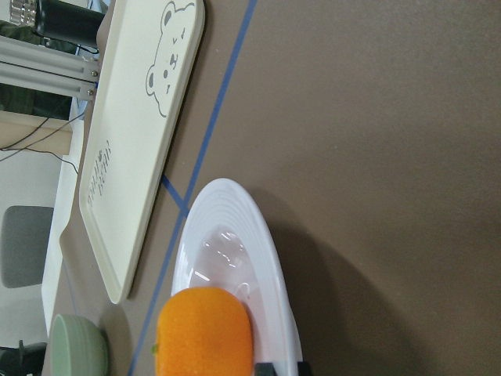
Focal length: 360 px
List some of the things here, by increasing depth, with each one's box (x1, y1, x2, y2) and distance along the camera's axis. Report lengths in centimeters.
1. orange fruit: [156, 287, 253, 376], 18.9 cm
2. green bowl: [49, 314, 108, 376], 47.3 cm
3. black cylinder: [34, 0, 104, 47], 68.6 cm

